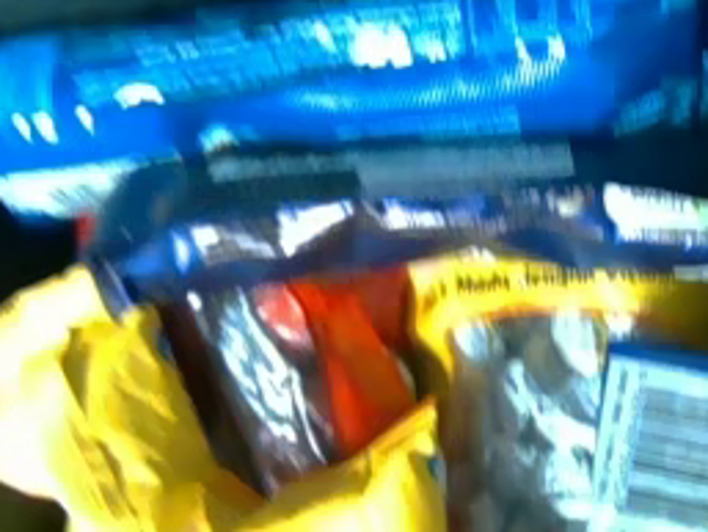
Which of pixel (703, 194) and pixel (61, 45) is at the front, depth-wise?
Answer:
Between pixel (703, 194) and pixel (61, 45), the one more in the foreground is pixel (703, 194).
From where this photo was taken, how far away is pixel (681, 28), in cm? Roughly is fine.
Answer:
Pixel (681, 28) sits 17 cm from the camera.
Check whether the distance from the camera to pixel (654, 235) is below 30 cm. Return a boolean.
Answer:
True
Distance, pixel (425, 130) to pixel (681, 28), in cm? Roughly is fine.
Answer:
The distance from pixel (425, 130) to pixel (681, 28) is 6 cm.
